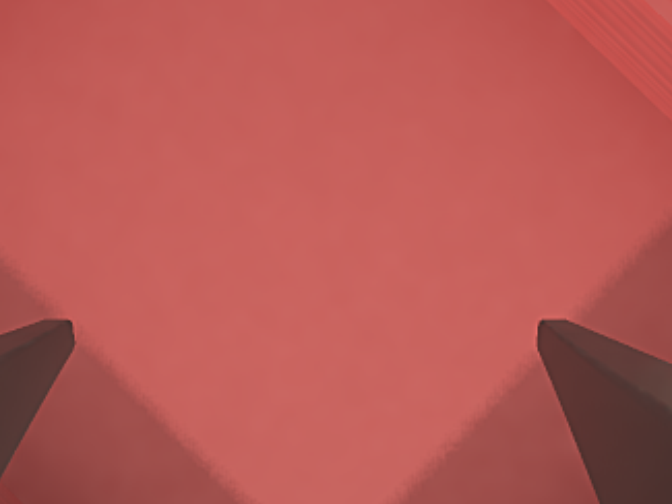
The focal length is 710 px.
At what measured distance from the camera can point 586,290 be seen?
0.20 meters

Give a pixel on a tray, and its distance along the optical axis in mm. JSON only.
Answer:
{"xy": [276, 182], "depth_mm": 200}

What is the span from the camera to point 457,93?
0.20 metres

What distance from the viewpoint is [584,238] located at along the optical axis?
0.655 ft

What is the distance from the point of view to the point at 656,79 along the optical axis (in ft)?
0.63

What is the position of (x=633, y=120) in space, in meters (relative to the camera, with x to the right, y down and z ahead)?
(0.084, -0.037, 0.202)

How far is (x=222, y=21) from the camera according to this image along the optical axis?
0.663 ft

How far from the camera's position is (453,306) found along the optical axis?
198mm

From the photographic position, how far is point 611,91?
20.2 centimetres

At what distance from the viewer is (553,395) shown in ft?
0.65
